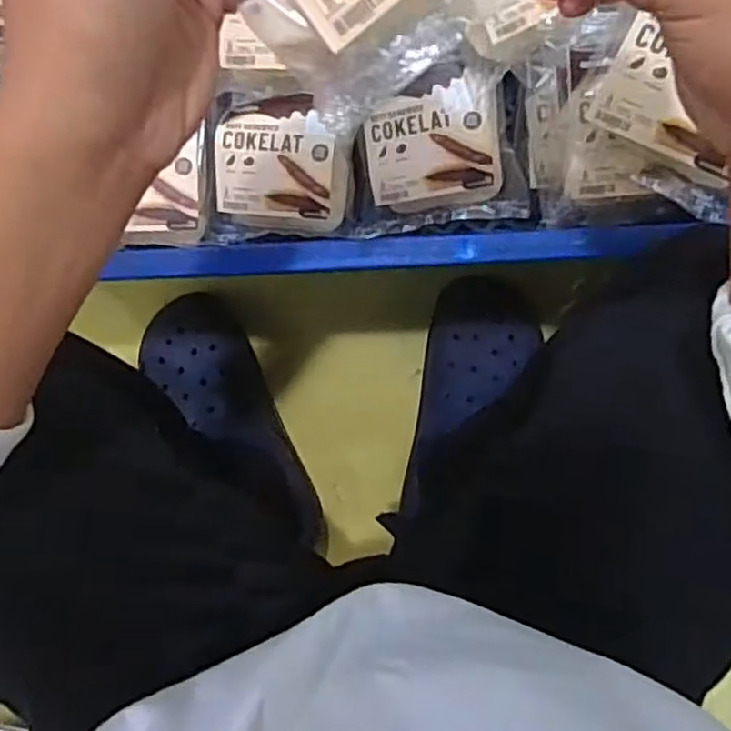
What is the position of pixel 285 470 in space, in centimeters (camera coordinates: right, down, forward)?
(-7.7, 10.2, 70.3)

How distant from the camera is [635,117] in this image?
1.362 feet

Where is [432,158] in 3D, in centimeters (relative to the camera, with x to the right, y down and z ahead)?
(4.8, -14.9, 52.2)

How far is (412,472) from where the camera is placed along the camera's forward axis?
2.350 feet

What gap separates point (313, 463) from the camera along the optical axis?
2.438 ft

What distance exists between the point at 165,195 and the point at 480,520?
321mm

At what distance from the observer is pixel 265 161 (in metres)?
0.521

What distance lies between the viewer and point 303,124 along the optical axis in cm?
51.9

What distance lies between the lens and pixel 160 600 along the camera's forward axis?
17.09 inches

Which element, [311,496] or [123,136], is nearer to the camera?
[123,136]

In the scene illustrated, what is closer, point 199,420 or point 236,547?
point 236,547

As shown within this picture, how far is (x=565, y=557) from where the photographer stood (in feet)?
1.464

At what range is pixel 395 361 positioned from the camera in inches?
28.51

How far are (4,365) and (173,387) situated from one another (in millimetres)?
433

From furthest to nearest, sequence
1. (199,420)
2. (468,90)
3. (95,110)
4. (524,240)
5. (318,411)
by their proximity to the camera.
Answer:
(318,411)
(199,420)
(468,90)
(524,240)
(95,110)

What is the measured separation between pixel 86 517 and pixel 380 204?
0.974ft

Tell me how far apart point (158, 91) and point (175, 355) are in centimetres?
47.9

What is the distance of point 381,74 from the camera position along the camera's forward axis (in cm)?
51.7

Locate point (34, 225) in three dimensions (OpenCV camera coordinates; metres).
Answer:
(-0.104, -0.044, 0.228)

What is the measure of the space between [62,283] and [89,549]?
22.3 centimetres

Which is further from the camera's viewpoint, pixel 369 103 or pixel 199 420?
pixel 199 420

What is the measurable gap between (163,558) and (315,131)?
307mm

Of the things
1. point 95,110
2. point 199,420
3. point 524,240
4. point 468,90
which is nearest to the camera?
point 95,110
